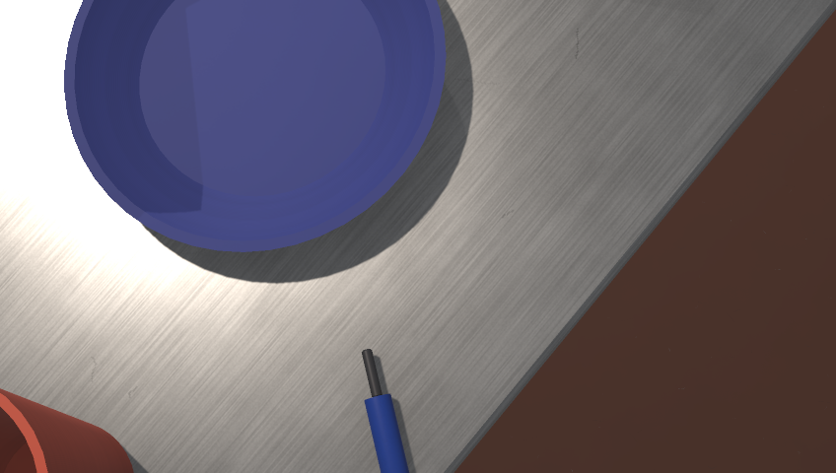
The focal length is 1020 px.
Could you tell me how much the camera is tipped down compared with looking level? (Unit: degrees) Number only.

77

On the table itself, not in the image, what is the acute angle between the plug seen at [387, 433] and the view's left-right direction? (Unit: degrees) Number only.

76

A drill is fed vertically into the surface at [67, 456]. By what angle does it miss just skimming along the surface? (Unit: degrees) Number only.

7

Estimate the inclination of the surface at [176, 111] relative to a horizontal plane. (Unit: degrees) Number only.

0

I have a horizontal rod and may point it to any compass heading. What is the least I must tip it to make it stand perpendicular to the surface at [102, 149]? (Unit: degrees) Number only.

52

